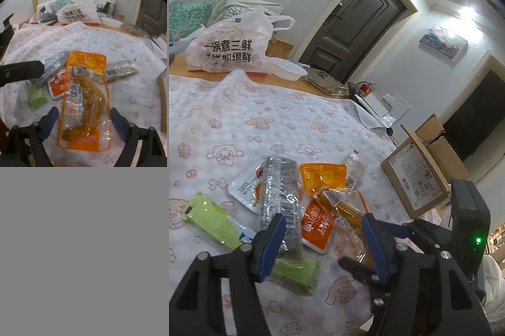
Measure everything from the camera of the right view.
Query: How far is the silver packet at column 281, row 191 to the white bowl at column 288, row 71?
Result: Looks like 0.387 m.
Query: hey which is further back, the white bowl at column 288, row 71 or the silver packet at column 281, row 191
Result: The white bowl is the more distant one.
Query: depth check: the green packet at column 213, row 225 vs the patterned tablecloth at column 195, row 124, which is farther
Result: Farther: the patterned tablecloth
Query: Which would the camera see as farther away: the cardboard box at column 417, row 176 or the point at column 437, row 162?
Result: The point at column 437, row 162 is deeper.
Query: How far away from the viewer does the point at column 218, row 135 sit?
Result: Roughly 0.162 m.
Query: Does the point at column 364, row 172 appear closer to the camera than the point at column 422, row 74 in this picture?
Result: Yes
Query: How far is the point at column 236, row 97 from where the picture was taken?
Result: Roughly 0.226 m.
